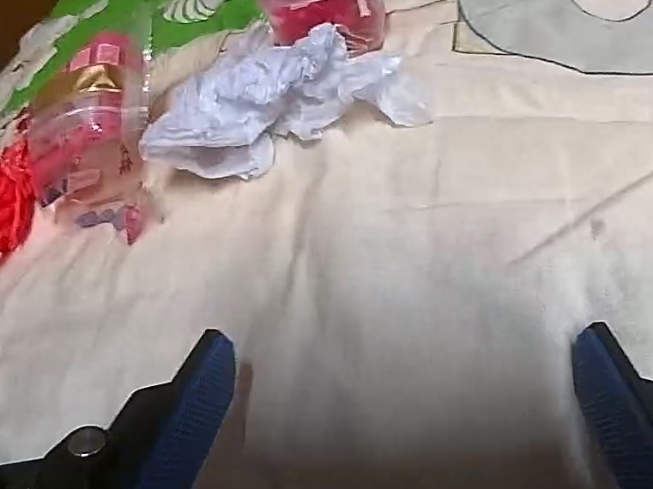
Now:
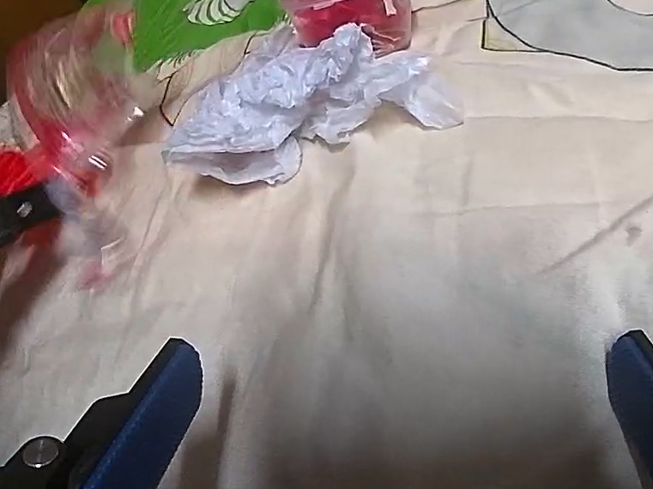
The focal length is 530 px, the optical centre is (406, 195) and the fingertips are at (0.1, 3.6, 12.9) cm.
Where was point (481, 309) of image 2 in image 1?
[451, 300]
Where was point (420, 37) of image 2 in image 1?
[393, 38]
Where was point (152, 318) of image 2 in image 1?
[127, 309]
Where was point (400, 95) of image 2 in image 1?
[372, 94]
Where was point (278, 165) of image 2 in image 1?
[252, 161]
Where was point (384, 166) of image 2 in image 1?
[357, 163]
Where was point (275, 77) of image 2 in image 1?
[252, 74]
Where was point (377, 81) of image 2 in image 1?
[351, 80]
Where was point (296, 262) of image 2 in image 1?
[269, 255]
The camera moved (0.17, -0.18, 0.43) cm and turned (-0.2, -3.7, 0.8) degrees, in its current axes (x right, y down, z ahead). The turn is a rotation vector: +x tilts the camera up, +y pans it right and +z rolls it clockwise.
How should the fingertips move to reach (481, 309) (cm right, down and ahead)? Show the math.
In image 1: (451, 300)
Lens distortion: small
With the camera's turn undone = (451, 300) rotated by (0.2, 3.7, -0.8) degrees = (487, 298)
Parallax in y = 298 - 309 = -11 px
Pixels from centre = 298 - 195 = 103 px
Depth = (focal length × move down - pixels from centre × move ahead) / parallax = (530 × (-0.18) - 103 × 0.43) / (-11) = (-95.4 - 44.29) / (-11) = -139.69 / (-11) = 12.7 cm
Right of the camera = (x - centre x) × depth / focal length = (481 - 406) × 12.7 / 530 = 1.8 cm
Down from the camera = (y - centre y) × depth / focal length = (309 - 195) × 12.7 / 530 = 2.7 cm
Offset = (right, down, depth) - fingertips = (1.8, 2.7, 12.7) - (0.1, 3.6, 12.9) = (1.7, -0.9, -0.2) cm
Between the fingers? yes
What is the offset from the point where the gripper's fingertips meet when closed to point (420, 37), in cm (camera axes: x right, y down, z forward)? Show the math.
In image 1: (393, 38)
Lens distortion: small
With the camera's turn undone = (393, 38) rotated by (0.2, 3.7, -0.8) degrees = (425, 36)
Parallax in x = 425 - 420 = 5 px, too small to triangulate
Depth by eye ≈ 21.2 cm
Right of the camera ≈ 0.6 cm
Down from the camera ≈ -6.6 cm
Offset = (right, down, depth) - fingertips = (0.6, -6.6, 21.2) - (0.1, 3.6, 12.9) = (0.5, -10.2, 8.3) cm
Between the fingers? no
